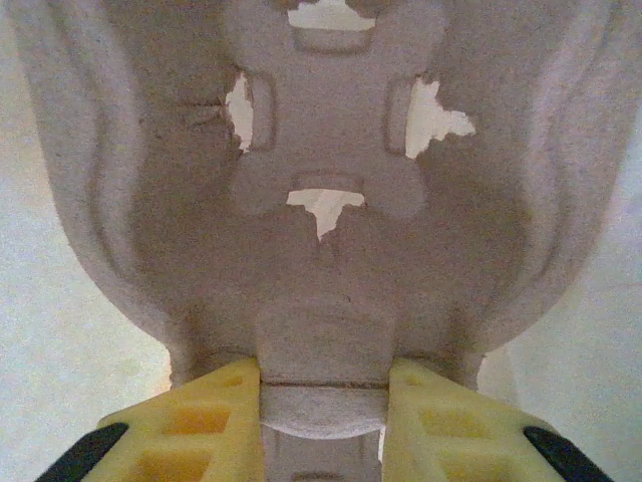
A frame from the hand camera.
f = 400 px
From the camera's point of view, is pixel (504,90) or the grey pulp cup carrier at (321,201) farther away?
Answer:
grey pulp cup carrier at (321,201)
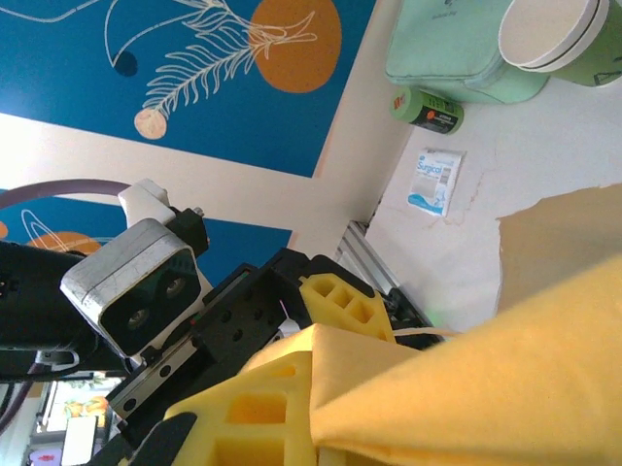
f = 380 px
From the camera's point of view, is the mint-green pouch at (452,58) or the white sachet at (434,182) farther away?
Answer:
white sachet
